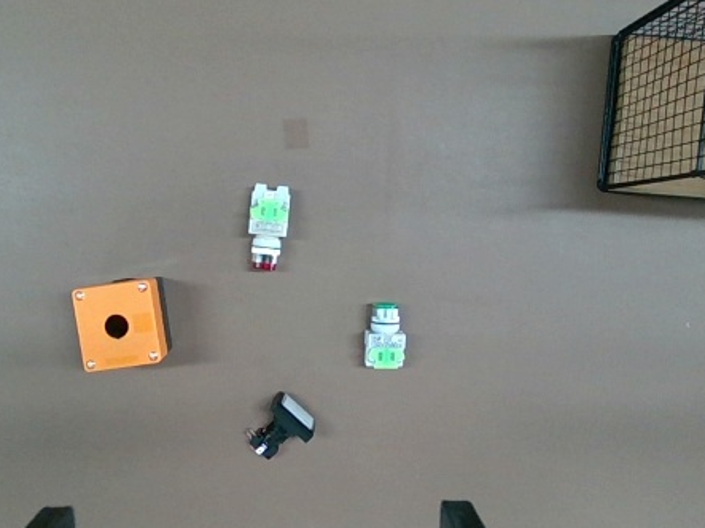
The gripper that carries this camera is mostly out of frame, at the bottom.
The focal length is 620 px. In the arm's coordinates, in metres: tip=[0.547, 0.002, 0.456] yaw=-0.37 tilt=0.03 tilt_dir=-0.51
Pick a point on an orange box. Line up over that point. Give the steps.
Orange box: pixel (121, 317)
Spot straight below the gripper: (279, 305)
Error right in the image ≈ -0.144 m
Error up in the image ≈ 0.000 m
Image right, in the arm's axes = (cos(yaw), sin(yaw)) = (cos(-0.37), sin(-0.37)) = (0.932, -0.362)
Image up, in the arm's axes = (-sin(yaw), cos(yaw)) = (0.362, 0.932)
Move = error right × image right + error up × image up = -0.144 × (0.932, -0.362) + 0.000 × (0.362, 0.932) = (-0.134, 0.052) m
New position = tip + move = (0.547, 0.002) + (-0.134, 0.052) = (0.413, 0.054) m
Length of the move = √((-0.134)² + 0.052²) = 0.144 m
Lined up to begin with (within 0.02 m)? 0.144 ≥ 0.02, so no
